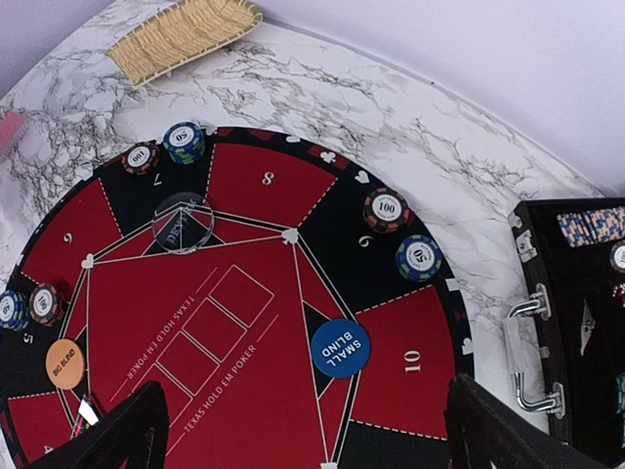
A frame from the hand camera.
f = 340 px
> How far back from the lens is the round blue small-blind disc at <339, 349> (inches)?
10.2 inches, roughly.
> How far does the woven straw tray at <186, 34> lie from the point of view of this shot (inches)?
Around 16.7 inches.
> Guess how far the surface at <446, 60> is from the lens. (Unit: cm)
It's roughly 36.8 centimeters from the lens.
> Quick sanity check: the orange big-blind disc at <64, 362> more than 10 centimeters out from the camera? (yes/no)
Yes
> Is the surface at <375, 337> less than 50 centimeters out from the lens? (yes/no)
Yes
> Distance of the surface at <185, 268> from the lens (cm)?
It's about 28.8 centimeters away.
